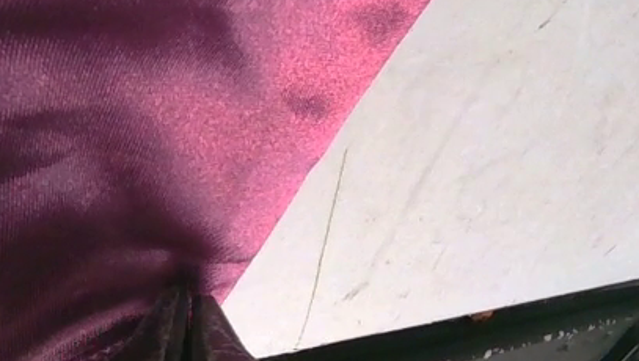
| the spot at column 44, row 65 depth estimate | 0.089 meters. |
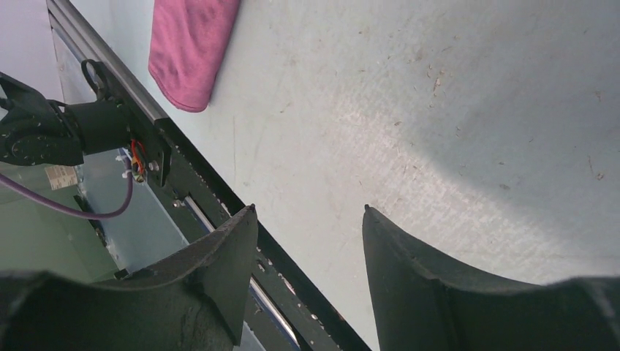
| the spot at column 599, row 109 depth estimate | 0.116 meters. |
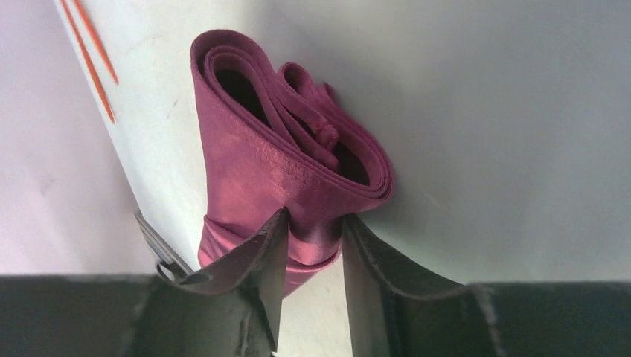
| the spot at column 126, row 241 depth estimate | 0.705 meters. |
